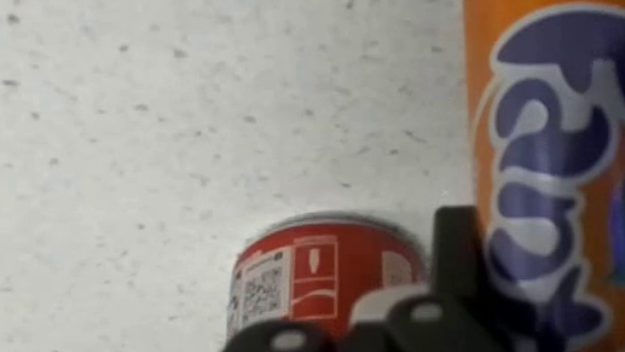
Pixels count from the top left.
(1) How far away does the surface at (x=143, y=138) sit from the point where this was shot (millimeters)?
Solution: roughly 226 mm
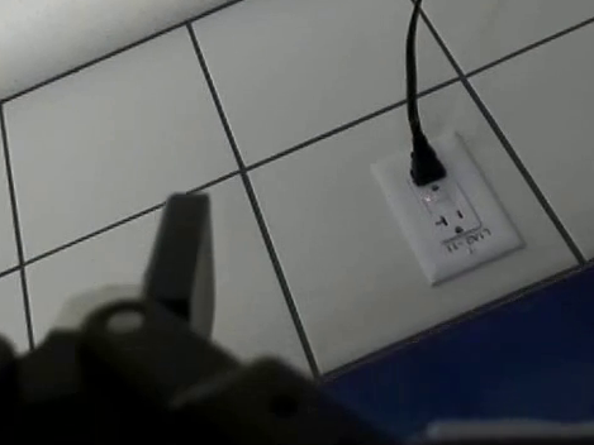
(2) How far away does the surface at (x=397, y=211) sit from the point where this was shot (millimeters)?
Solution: roughly 724 mm
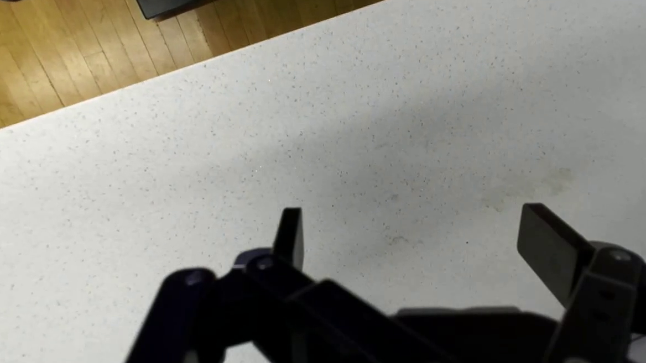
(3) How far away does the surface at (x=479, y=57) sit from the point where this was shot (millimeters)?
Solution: roughly 484 mm
